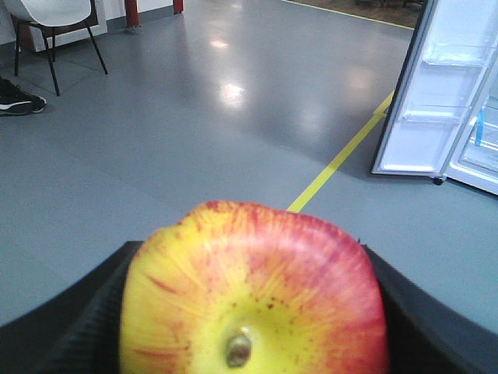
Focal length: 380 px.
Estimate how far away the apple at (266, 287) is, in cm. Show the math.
Physical size ≈ 5.9 cm
Edges: (125, 287), (378, 287)
Size in pixels = 378 - 125 = 253 px
Depth = focal length × physical size / size in pixels = 380 × 5.9 / 253 = 8.9 cm
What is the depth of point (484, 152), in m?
1.971
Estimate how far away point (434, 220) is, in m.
1.818
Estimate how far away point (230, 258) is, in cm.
8.9
